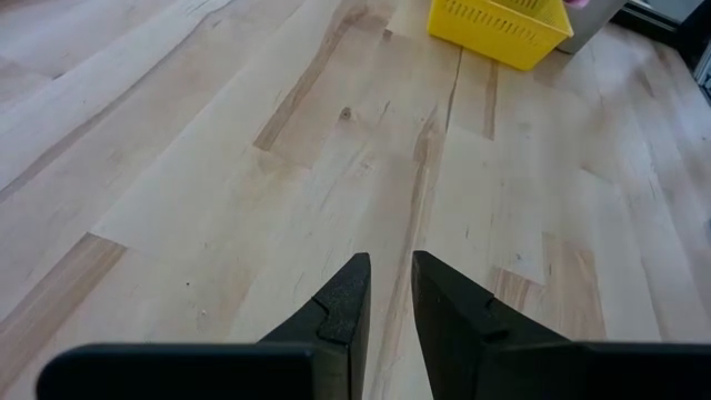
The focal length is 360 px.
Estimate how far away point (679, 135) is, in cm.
42.1
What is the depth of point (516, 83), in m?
0.387
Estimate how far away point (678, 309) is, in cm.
26.1
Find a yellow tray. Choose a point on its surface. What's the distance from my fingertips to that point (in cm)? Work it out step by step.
Where the fingertips would meet: pixel (392, 266), depth ≈ 11.0 cm
Yellow tray: pixel (512, 29), depth ≈ 37.1 cm
Ahead = object depth - fingertip depth = 37.1 - 11.0 = 26.1 cm
Right of the fingertips ≈ 15.0 cm
Down from the fingertips ≈ -20.0 cm
Total distance = √(ahead² + right² + down²) = √(26.1² + 15.0² + (-20.0)²) = 36.1 cm
